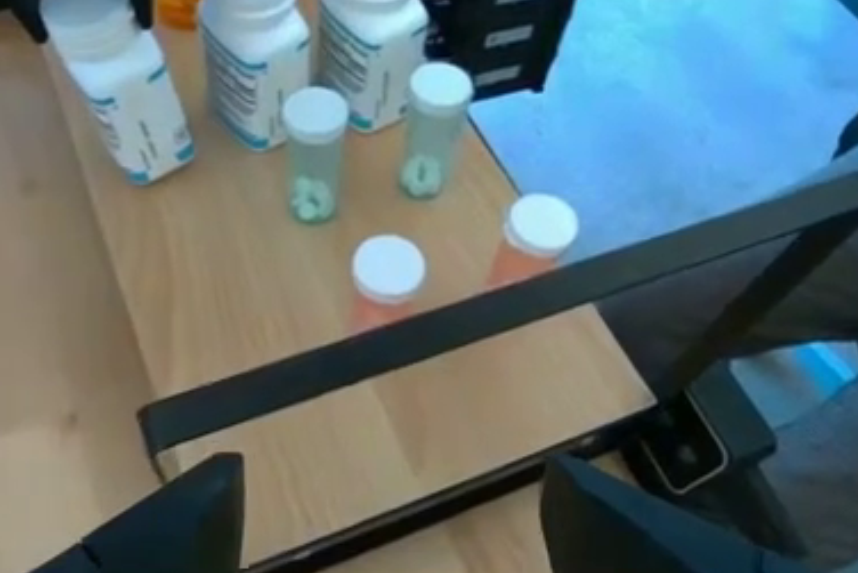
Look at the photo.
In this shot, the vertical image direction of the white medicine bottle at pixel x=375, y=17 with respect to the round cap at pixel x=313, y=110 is up.
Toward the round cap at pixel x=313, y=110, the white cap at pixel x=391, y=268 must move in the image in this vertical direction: up.
